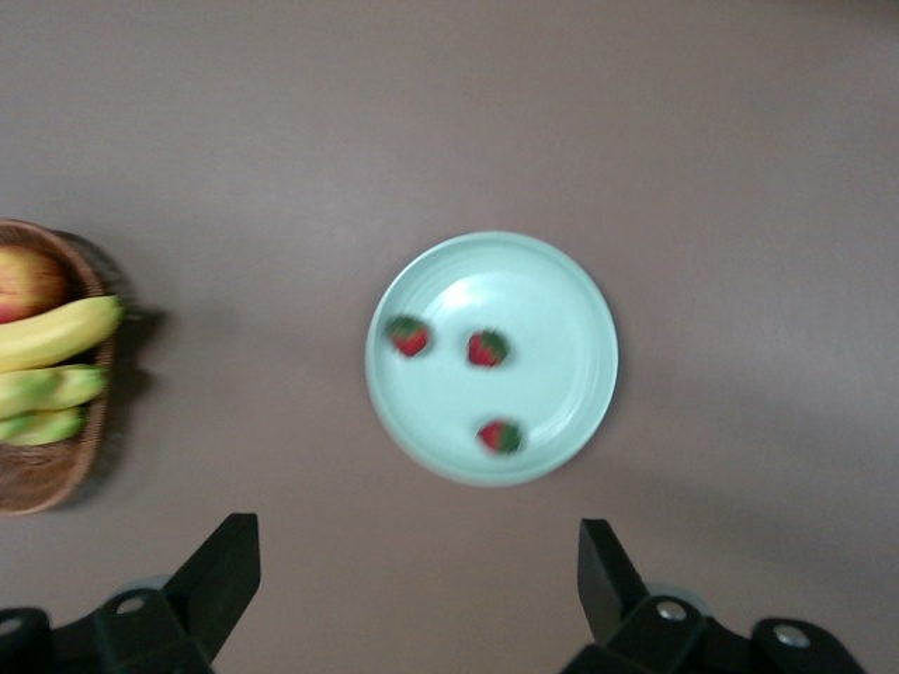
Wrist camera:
how far away is the red strawberry located at (408,330) from the camera in this shot 441 millimeters.
Exceeds 88 millimeters in width: the pale mint-green plate located at (503,281)? Yes.
Let me check the distance from the pale mint-green plate located at (503,281) to the brown wicker basket located at (38,476). 487 millimeters.
Quick check: width of the red strawberry located at (408,330)? 30 millimeters.
Which lies at a shorter distance from the camera: the pale mint-green plate located at (503,281) or the brown wicker basket located at (38,476)? The pale mint-green plate.
